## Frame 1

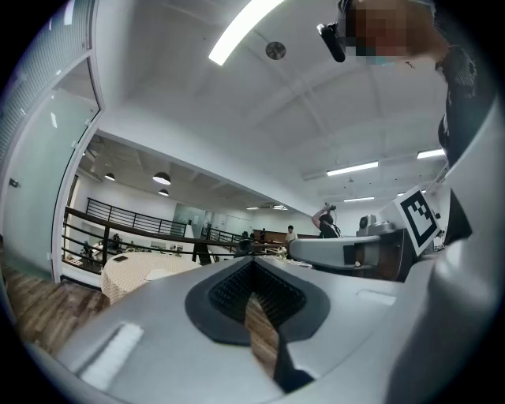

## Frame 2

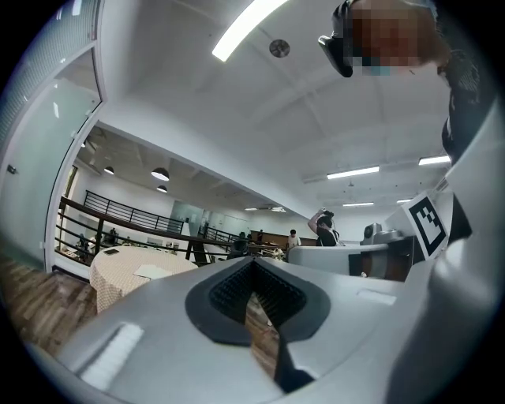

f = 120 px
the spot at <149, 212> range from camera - 5.92 meters
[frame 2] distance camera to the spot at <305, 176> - 4.56 meters
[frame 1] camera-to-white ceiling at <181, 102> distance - 1.79 meters
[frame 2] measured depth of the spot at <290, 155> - 3.74 meters
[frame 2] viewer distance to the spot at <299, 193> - 4.48 meters
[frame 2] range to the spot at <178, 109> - 1.72 meters
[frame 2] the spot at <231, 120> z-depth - 2.54 meters
